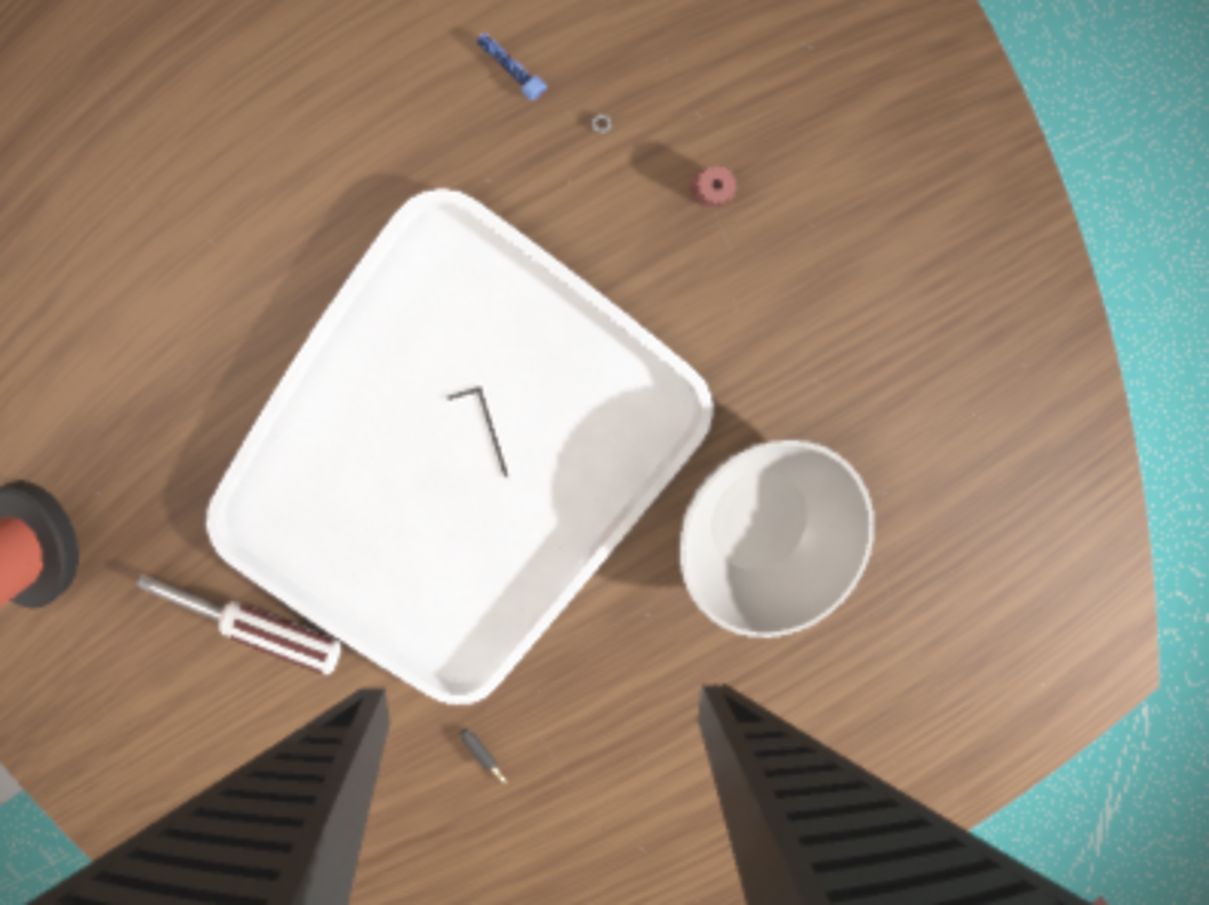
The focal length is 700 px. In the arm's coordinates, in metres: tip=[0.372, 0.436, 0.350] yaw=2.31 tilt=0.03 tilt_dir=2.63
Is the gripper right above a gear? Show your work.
Gear: at (712, 186)
Where the gripper would land: (523, 413)
Gap right in the picture ≈ 0.101 m
Gap up in the picture ≈ 0.130 m
Picture right, in the arm's axes = (cos(yaw), sin(yaw)) = (cos(2.31), sin(2.31)) = (-0.674, 0.739)
Picture up, in the arm's axes = (-sin(yaw), cos(yaw)) = (-0.739, -0.674)
Move = gap right × picture right + gap up × picture up = 0.101 × (-0.674, 0.739) + 0.130 × (-0.739, -0.674) = (-0.164, -0.013) m
Target = tip + move = (0.372, 0.436) + (-0.164, -0.013) = (0.208, 0.423) m
Distance to move = √((-0.164)² + (-0.013)²) = 0.165 m
Lined up (within 0.02 m)? 0.165 ≥ 0.02, so no
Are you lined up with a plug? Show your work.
Plug: at (481, 751)
Where the gripper would land: (523, 413)
Gap right in the picture ≈ -0.033 m
Gap up in the picture ≈ -0.228 m
Picture right, in the arm's axes = (cos(yaw), sin(yaw)) = (cos(2.31), sin(2.31)) = (-0.674, 0.739)
Picture up, in the arm's axes = (-sin(yaw), cos(yaw)) = (-0.739, -0.674)
Move = gap right × picture right + gap up × picture up = -0.033 × (-0.674, 0.739) + (-0.228) × (-0.739, -0.674) = (0.191, 0.129) m
Target = tip + move = (0.372, 0.436) + (0.191, 0.129) = (0.563, 0.565) m
Distance to move = √(0.191² + 0.129²) = 0.230 m
Lined up (within 0.02 m)? 0.230 ≥ 0.02, so no
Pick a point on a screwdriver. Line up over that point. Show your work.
Screwdriver: at (259, 630)
Where the gripper would land: (523, 413)
Gap right in the picture ≈ -0.167 m
Gap up in the picture ≈ -0.125 m
Picture right, in the arm's axes = (cos(yaw), sin(yaw)) = (cos(2.31), sin(2.31)) = (-0.674, 0.739)
Picture up, in the arm's axes = (-sin(yaw), cos(yaw)) = (-0.739, -0.674)
Move = gap right × picture right + gap up × picture up = -0.167 × (-0.674, 0.739) + (-0.125) × (-0.739, -0.674) = (0.205, -0.039) m
Target = tip + move = (0.372, 0.436) + (0.205, -0.039) = (0.577, 0.397) m
Distance to move = √(0.205² + (-0.039)²) = 0.209 m
Lined up before the move (within 0.02 m)? 0.209 ≥ 0.02, so no
